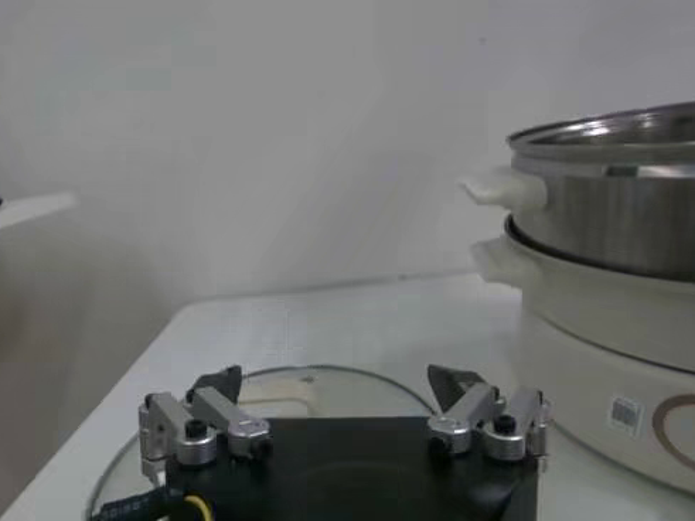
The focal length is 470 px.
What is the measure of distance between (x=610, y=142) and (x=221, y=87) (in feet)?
1.588

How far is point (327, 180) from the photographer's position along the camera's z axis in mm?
683

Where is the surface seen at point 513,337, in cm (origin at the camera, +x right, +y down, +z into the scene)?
(17.9, 8.4, 51.9)

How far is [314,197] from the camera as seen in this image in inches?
27.19

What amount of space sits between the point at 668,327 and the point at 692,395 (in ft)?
0.129

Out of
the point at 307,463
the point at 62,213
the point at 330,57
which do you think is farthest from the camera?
the point at 62,213

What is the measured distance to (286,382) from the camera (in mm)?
349

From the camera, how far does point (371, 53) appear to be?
632mm

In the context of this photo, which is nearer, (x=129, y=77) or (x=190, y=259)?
(x=129, y=77)

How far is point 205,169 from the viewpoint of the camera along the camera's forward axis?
679 millimetres

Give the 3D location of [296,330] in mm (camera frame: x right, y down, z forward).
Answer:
(-67, 90, 596)

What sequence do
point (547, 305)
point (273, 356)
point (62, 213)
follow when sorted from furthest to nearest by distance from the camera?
point (62, 213), point (273, 356), point (547, 305)

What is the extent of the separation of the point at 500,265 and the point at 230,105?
471 millimetres

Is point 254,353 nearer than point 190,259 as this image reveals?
Yes

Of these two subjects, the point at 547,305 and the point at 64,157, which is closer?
the point at 547,305

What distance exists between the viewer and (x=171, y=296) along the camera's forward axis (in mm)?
739

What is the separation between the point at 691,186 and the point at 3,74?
81.7 centimetres

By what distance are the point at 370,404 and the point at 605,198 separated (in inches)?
10.01

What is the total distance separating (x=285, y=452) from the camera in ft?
0.509

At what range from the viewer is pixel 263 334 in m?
0.592

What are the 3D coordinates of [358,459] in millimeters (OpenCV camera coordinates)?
(3, 64, 150)

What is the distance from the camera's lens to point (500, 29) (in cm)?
62.3

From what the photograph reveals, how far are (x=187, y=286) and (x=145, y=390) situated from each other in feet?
0.881
